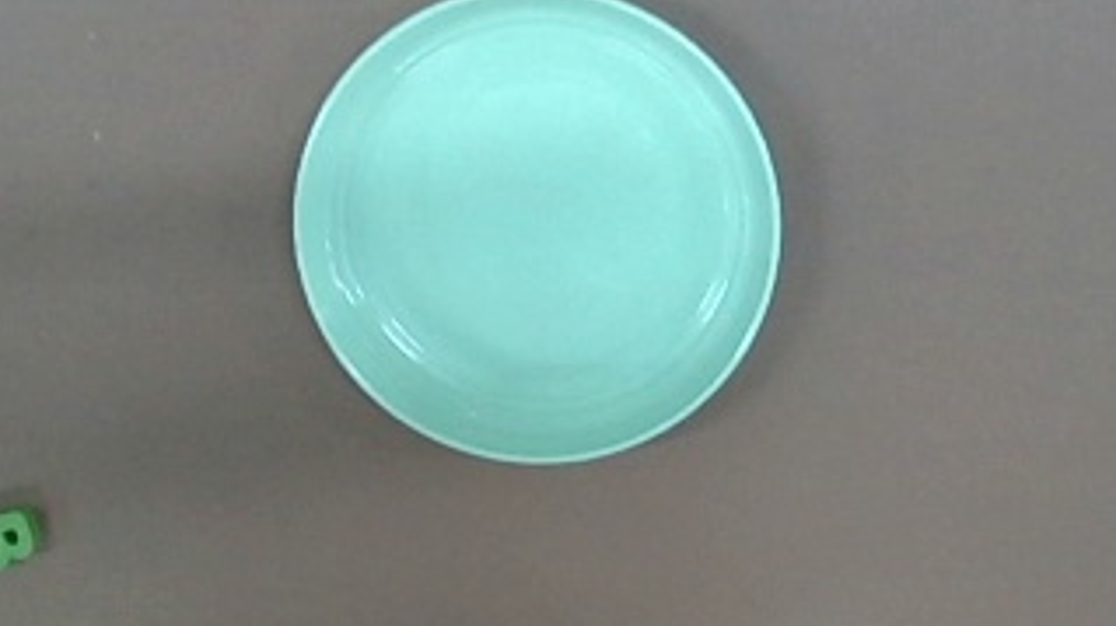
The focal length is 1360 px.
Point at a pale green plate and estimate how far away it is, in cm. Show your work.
Pixel: (540, 225)
Opposite edges: (295, 223), (778, 223)
Apparent size = 778 − 295 = 483 px
Real size ≈ 19.7 cm
Distance from the camera = focal length × real size ÷ apparent size = 1360 × 19.7 ÷ 483 = 55.5 cm
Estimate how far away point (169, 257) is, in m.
0.583
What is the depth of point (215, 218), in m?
0.579
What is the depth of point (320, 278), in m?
0.560
